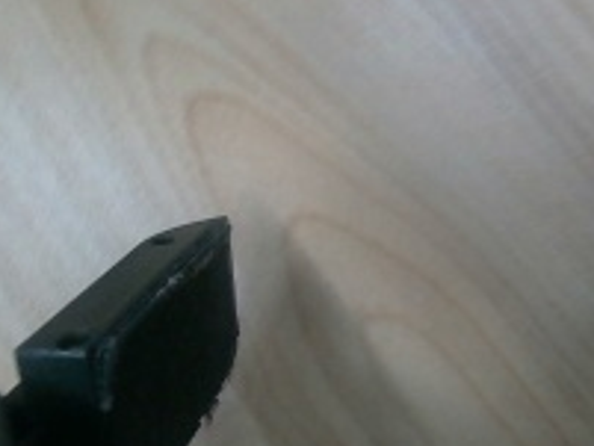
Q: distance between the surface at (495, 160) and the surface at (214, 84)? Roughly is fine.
~2 in
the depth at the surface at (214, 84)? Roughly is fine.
~5 in
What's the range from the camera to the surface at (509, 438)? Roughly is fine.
~4 in
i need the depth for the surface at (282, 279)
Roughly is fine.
~4 in
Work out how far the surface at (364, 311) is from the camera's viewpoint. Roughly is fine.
~4 in
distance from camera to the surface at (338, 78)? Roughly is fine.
~5 in
